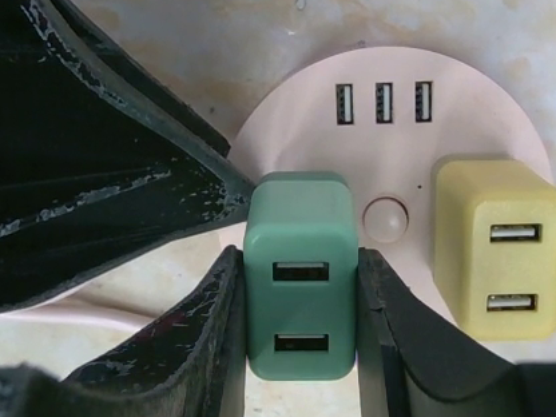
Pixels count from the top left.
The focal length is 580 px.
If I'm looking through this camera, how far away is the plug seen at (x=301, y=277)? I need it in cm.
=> The plug seen at (x=301, y=277) is at a depth of 12.9 cm.
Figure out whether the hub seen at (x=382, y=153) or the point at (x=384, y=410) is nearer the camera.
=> The point at (x=384, y=410) and the hub seen at (x=382, y=153) differ in depth, and the closer of them is the point at (x=384, y=410).
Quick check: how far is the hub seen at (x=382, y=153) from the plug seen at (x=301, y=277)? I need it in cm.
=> The hub seen at (x=382, y=153) and the plug seen at (x=301, y=277) are 6.3 cm apart.
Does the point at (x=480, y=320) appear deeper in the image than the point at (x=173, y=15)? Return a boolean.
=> false
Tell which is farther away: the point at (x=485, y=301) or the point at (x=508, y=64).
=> Of the point at (x=485, y=301) and the point at (x=508, y=64), the more remote from the camera is the point at (x=508, y=64).
